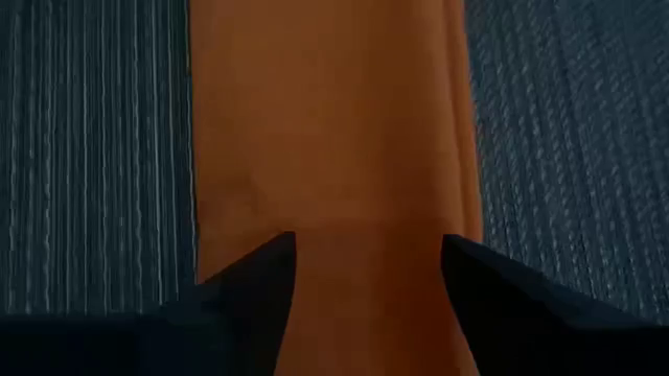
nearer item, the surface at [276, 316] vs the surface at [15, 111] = The surface at [276, 316]
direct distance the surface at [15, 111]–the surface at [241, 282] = 14.5 cm
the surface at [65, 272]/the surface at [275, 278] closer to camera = The surface at [275, 278]
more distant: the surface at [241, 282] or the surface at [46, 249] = The surface at [46, 249]
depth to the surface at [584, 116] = 15.4 cm
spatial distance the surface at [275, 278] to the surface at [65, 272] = 10.7 cm
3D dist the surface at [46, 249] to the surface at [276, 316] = 11.2 cm
